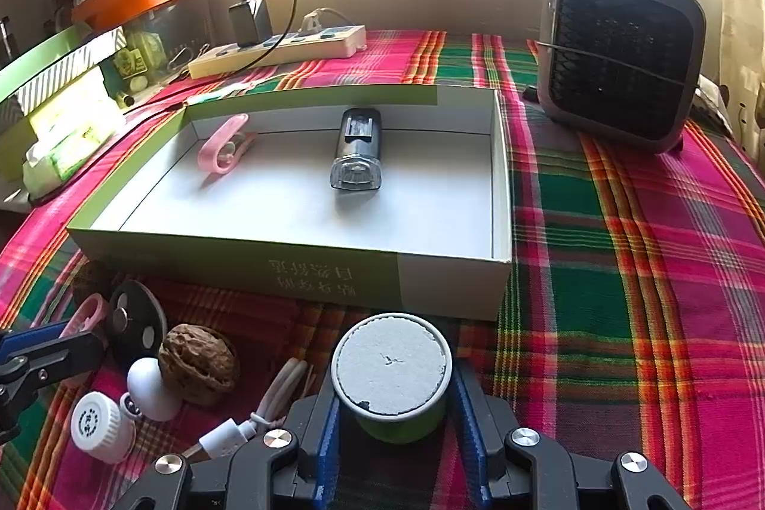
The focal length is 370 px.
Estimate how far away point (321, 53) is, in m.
0.37
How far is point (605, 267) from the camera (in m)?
0.15
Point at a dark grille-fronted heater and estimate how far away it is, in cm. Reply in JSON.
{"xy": [620, 55], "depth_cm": 17.1}
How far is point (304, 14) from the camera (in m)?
0.50
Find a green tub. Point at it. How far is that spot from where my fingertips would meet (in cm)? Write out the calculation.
Where the fingertips would meet: at (399, 377), depth ≈ 12.9 cm
Green tub: at (393, 383), depth ≈ 9.8 cm
Forward = object depth - fingertip depth = 9.8 - 12.9 = -3.1 cm
Right of the fingertips ≈ -0.2 cm
Down from the fingertips ≈ -0.7 cm
Straight-line distance = √(forward² + right² + down²) = √((-3.1)² + (-0.2)² + (-0.7)²) = 3.2 cm
